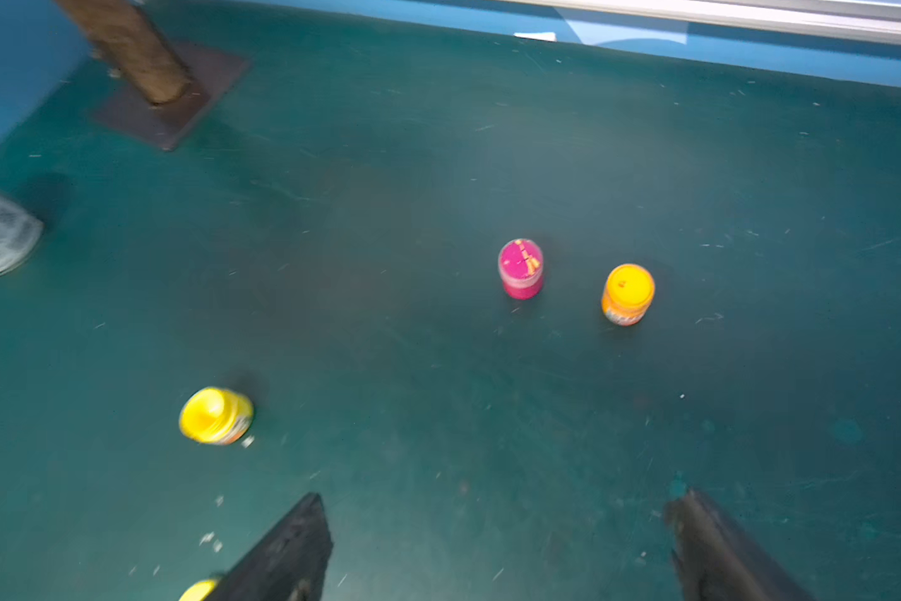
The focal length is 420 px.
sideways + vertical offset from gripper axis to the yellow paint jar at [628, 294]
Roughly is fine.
right: 10 centimeters and down: 6 centimeters
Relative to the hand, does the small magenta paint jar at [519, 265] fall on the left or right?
right
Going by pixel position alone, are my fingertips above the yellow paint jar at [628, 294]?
no
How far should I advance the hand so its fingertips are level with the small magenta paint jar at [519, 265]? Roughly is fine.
23 centimeters
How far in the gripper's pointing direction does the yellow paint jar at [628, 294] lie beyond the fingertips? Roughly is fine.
21 centimeters
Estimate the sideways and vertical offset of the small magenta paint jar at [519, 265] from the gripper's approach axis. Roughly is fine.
right: 2 centimeters and down: 5 centimeters
